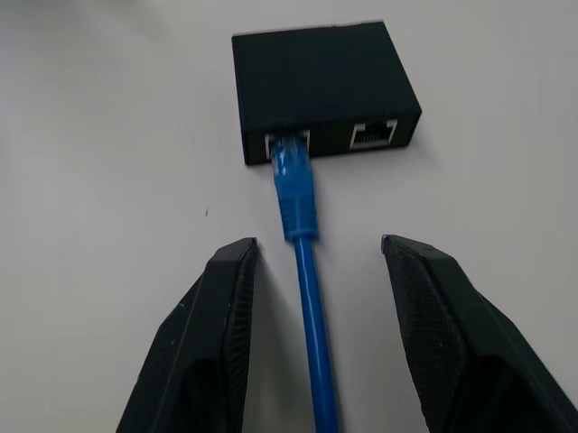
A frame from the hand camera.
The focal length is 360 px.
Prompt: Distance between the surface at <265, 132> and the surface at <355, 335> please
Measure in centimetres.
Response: Looks like 6.6 centimetres.

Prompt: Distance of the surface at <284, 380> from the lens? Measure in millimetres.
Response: Close to 94 millimetres.

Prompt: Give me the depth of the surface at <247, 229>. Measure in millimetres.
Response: It's 115 millimetres away.

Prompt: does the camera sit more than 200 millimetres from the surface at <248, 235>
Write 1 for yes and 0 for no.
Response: 0

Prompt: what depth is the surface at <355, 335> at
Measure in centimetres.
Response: About 9.9 centimetres from the camera.

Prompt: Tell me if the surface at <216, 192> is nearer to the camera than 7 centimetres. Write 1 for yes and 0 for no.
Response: 0

